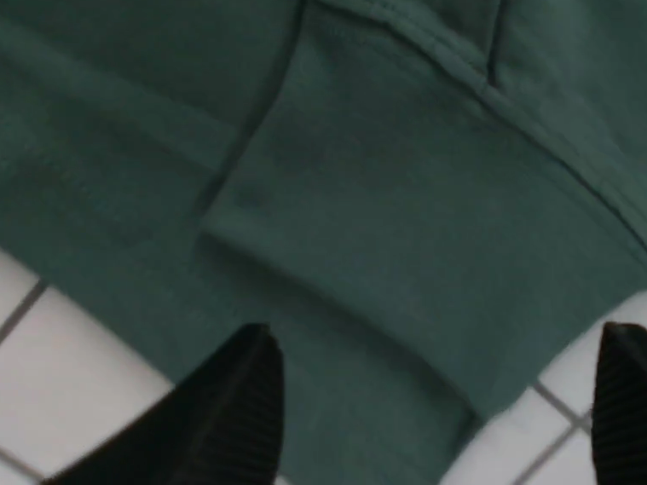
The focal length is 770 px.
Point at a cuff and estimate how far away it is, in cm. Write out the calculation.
Location: (404, 246)
Endpoints: (270, 110), (591, 324)
Size in the image = sqrt((591 - 270)^2 + (324 - 110)^2) = 386 px
Physical size: about 9.4 cm
Distance from the camera = focal length * physical size / size in the image = 770 * 9.4 / 386 = 18.8 cm
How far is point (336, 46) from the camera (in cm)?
17.0
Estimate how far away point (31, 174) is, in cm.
17.2
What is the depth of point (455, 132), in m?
0.18
